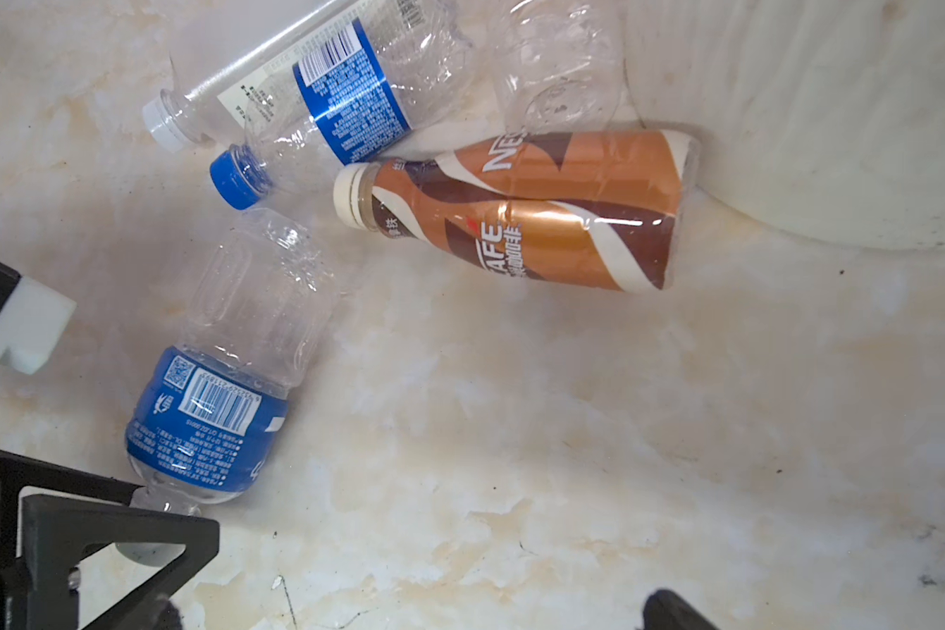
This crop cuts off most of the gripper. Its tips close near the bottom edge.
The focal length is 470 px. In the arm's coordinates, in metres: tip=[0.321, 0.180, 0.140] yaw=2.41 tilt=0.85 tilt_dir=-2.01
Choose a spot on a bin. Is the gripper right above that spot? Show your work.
Bin: at (851, 94)
Spot straight below the gripper: (496, 566)
Gap right in the image ≈ 0.124 m
Gap up in the image ≈ 0.126 m
Image right, in the arm's axes = (cos(yaw), sin(yaw)) = (cos(2.41), sin(2.41)) = (-0.744, 0.668)
Image up, in the arm's axes = (-sin(yaw), cos(yaw)) = (-0.668, -0.744)
Move = gap right × image right + gap up × image up = 0.124 × (-0.744, 0.668) + 0.126 × (-0.668, -0.744) = (-0.176, -0.011) m
Goal = tip + move = (0.321, 0.180) + (-0.176, -0.011) = (0.145, 0.169) m
Distance to move = √((-0.176)² + (-0.011)²) = 0.176 m
Lined up (within 0.02 m)? 0.176 ≥ 0.02, so no
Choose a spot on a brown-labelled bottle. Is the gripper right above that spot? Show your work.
Brown-labelled bottle: at (545, 210)
Spot straight below the gripper: (496, 566)
Gap right in the image ≈ 0.037 m
Gap up in the image ≈ 0.125 m
Image right, in the arm's axes = (cos(yaw), sin(yaw)) = (cos(2.41), sin(2.41)) = (-0.744, 0.668)
Image up, in the arm's axes = (-sin(yaw), cos(yaw)) = (-0.668, -0.744)
Move = gap right × image right + gap up × image up = 0.037 × (-0.744, 0.668) + 0.125 × (-0.668, -0.744) = (-0.111, -0.068) m
Goal = tip + move = (0.321, 0.180) + (-0.111, -0.068) = (0.210, 0.112) m
Distance to move = √((-0.111)² + (-0.068)²) = 0.130 m
Lined up (within 0.02 m)? 0.130 ≥ 0.02, so no
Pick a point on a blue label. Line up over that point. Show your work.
Blue label: at (206, 418)
Spot straight below the gripper: (496, 566)
Gap right in the image ≈ -0.116 m
Gap up in the image ≈ 0.059 m
Image right, in the arm's axes = (cos(yaw), sin(yaw)) = (cos(2.41), sin(2.41)) = (-0.744, 0.668)
Image up, in the arm's axes = (-sin(yaw), cos(yaw)) = (-0.668, -0.744)
Move = gap right × image right + gap up × image up = -0.116 × (-0.744, 0.668) + 0.059 × (-0.668, -0.744) = (0.047, -0.121) m
Goal = tip + move = (0.321, 0.180) + (0.047, -0.121) = (0.368, 0.059) m
Distance to move = √(0.047² + (-0.121)²) = 0.130 m
Lined up before moving (within 0.02 m)? 0.130 ≥ 0.02, so no
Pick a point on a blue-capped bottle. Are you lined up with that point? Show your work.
Blue-capped bottle: at (340, 94)
Spot straight below the gripper: (496, 566)
Gap right in the image ≈ -0.055 m
Gap up in the image ≈ 0.208 m
Image right, in the arm's axes = (cos(yaw), sin(yaw)) = (cos(2.41), sin(2.41)) = (-0.744, 0.668)
Image up, in the arm's axes = (-sin(yaw), cos(yaw)) = (-0.668, -0.744)
Move = gap right × image right + gap up × image up = -0.055 × (-0.744, 0.668) + 0.208 × (-0.668, -0.744) = (-0.098, -0.191) m
Goal = tip + move = (0.321, 0.180) + (-0.098, -0.191) = (0.223, -0.011) m
Distance to move = √((-0.098)² + (-0.191)²) = 0.215 m
Lined up (within 0.02 m)? 0.215 ≥ 0.02, so no
